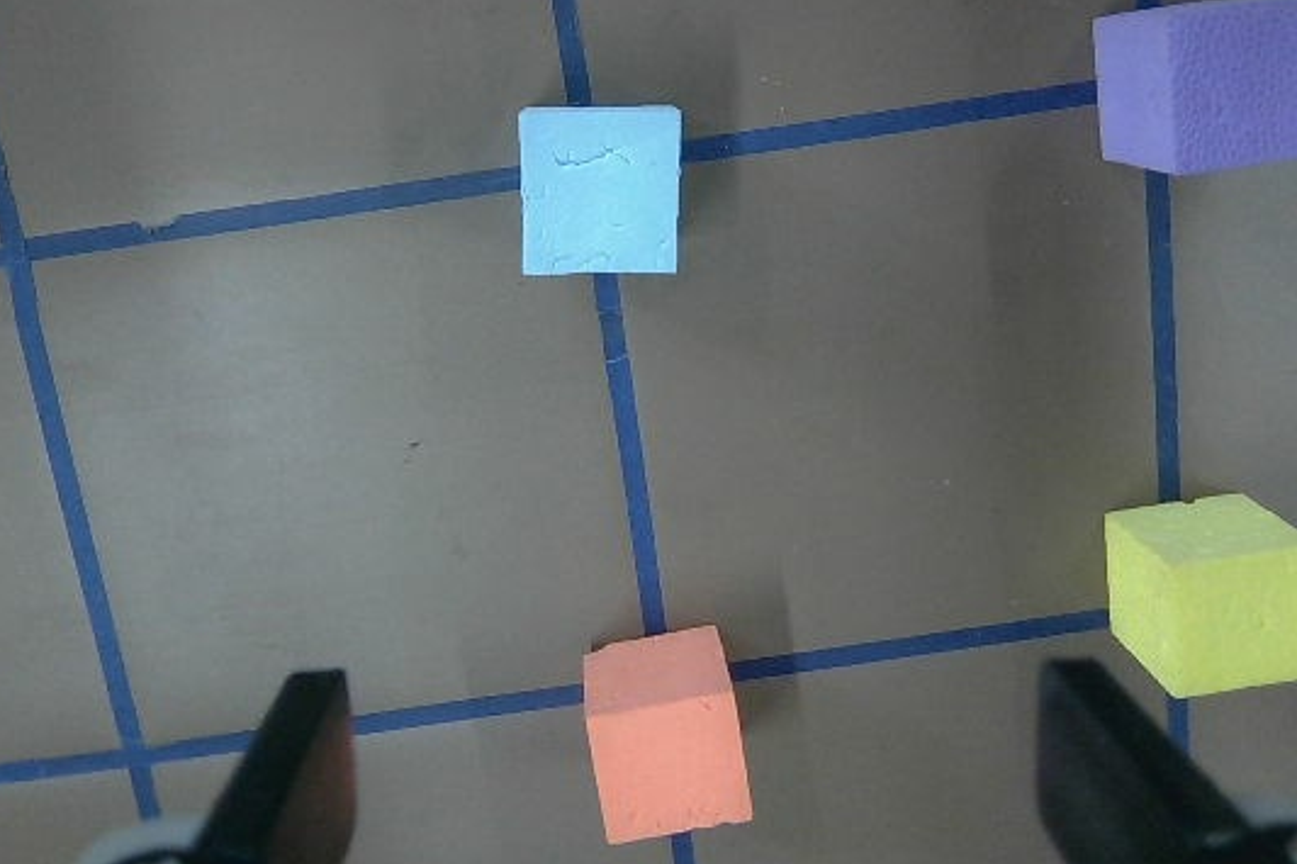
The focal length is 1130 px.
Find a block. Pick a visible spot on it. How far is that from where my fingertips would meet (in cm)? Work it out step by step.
Where the fingertips would meet: at (686, 689), depth ≈ 16.0 cm
Block: at (1213, 580), depth ≈ 44.9 cm
Forward = object depth - fingertip depth = 44.9 - 16.0 = 28.9 cm
Right of the fingertips ≈ 23.1 cm
Down from the fingertips ≈ 6.1 cm
Distance = √(forward² + right² + down²) = √(28.9² + 23.1² + 6.1²) = 37.5 cm
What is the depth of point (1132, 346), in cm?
49.2
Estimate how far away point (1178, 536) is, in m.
0.47
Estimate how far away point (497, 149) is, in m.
0.47
